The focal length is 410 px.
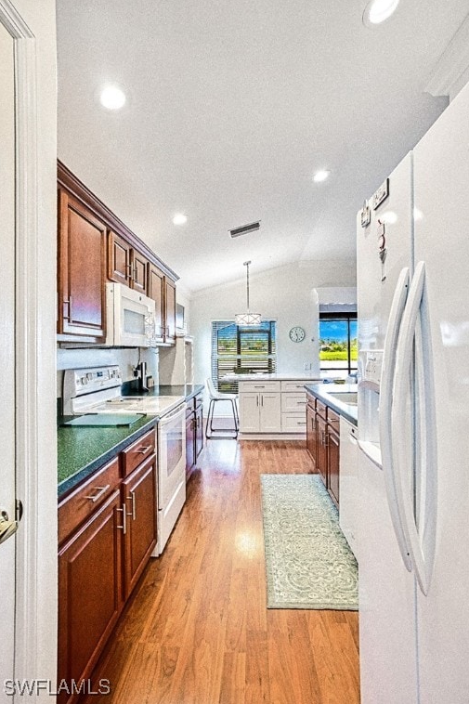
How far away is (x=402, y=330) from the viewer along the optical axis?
87cm

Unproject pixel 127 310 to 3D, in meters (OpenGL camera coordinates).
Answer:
(-0.69, 0.27, -2.63)

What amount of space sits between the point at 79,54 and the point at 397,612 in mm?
2189

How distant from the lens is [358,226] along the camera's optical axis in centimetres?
135

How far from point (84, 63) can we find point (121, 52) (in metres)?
0.16

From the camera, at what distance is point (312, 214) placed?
4843mm

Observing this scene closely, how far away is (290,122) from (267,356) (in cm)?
550

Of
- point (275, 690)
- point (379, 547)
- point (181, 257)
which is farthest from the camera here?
point (181, 257)

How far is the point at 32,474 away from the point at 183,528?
90.5 inches

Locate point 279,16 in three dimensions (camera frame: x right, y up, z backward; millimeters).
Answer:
(185, 1394, -1693)

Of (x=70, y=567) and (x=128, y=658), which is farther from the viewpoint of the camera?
(x=128, y=658)

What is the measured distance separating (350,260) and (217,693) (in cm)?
724

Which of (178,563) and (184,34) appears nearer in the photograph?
(184,34)

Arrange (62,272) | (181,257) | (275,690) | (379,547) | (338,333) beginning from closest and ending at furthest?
1. (379,547)
2. (275,690)
3. (62,272)
4. (181,257)
5. (338,333)

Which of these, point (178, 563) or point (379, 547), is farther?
point (178, 563)

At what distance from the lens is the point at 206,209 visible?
364 centimetres

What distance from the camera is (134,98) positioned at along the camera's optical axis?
1964 millimetres

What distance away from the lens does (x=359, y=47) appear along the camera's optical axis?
1.99m

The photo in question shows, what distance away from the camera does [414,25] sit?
1.89 m

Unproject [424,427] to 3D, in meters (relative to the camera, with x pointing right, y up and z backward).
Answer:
(0.39, -0.16, -0.84)

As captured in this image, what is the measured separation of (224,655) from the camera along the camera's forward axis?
1699 millimetres

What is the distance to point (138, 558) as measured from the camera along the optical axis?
2.07 meters

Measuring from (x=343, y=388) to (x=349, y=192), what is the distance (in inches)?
81.9
